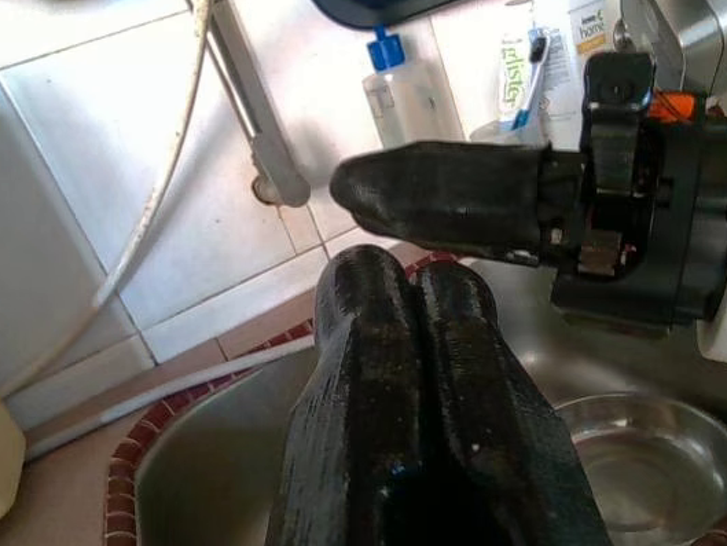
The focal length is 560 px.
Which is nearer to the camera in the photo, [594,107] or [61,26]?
[594,107]

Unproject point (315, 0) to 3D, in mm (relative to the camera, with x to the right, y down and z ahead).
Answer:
(-45, -251, 506)

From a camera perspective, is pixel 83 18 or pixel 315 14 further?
pixel 315 14

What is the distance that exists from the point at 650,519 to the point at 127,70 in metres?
0.52

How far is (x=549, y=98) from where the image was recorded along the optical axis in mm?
586

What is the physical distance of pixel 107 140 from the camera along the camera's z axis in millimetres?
454

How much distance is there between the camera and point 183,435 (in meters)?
0.42

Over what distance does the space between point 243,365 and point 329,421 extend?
405 mm

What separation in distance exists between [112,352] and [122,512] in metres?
0.18

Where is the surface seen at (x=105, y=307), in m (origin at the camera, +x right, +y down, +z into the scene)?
(-0.222, 0.029, 0.479)

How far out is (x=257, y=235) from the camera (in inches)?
20.61

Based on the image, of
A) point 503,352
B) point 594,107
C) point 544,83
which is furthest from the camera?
point 544,83

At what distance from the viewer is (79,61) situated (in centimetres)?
43.6

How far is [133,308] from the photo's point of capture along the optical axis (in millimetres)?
489

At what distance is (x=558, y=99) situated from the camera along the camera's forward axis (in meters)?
0.58

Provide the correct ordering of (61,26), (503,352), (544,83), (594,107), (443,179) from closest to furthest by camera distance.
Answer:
(503,352) → (594,107) → (443,179) → (61,26) → (544,83)

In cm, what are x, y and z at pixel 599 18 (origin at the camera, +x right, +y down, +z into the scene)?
(24.1, -25.9, 55.8)

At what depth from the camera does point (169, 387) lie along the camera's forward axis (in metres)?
0.44

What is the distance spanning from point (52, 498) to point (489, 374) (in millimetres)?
398

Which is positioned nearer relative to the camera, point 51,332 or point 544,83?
point 51,332

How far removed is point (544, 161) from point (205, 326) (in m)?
0.43

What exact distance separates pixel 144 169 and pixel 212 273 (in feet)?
0.35

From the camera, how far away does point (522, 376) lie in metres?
0.07
